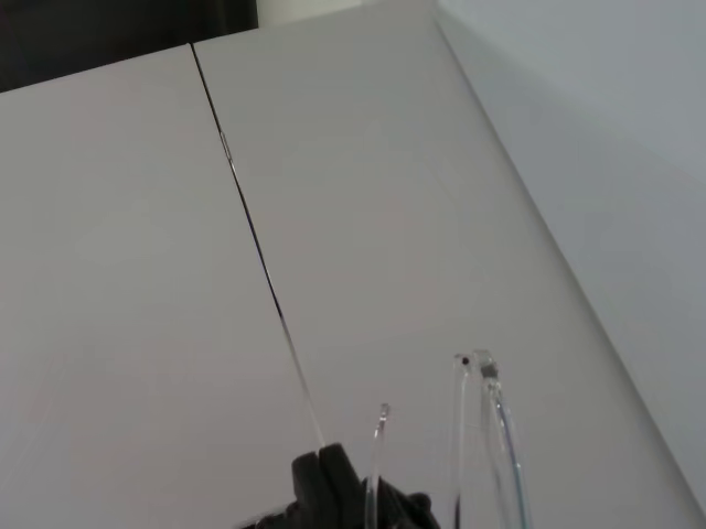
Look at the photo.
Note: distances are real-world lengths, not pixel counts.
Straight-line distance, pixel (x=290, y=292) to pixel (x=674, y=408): 44.9 centimeters.
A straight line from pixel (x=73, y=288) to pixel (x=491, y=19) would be 62.0 centimeters long.
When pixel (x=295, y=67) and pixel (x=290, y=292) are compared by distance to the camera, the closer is pixel (x=290, y=292).
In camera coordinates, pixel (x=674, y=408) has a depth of 70.7 centimeters.
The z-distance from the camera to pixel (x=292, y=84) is 96.6 centimeters.
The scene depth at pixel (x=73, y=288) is 81.8 centimeters.
